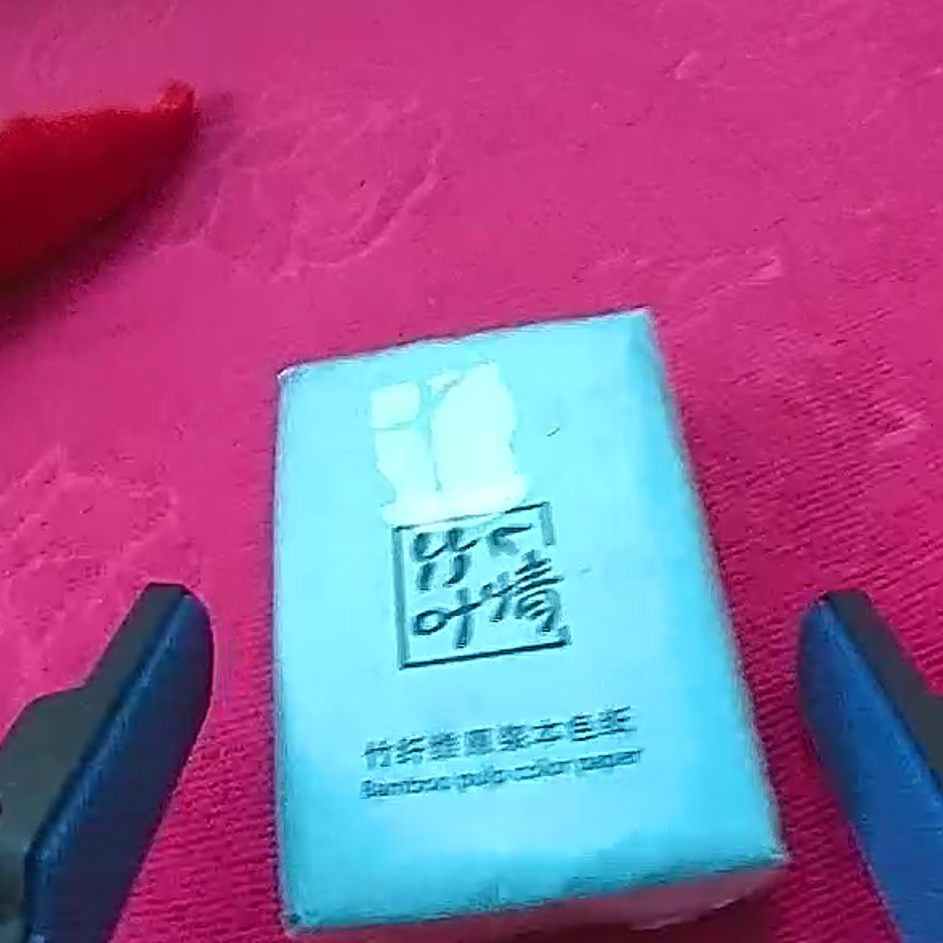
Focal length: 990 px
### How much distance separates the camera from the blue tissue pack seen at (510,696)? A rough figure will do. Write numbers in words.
nine centimetres

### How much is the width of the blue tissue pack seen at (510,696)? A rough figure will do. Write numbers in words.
five centimetres

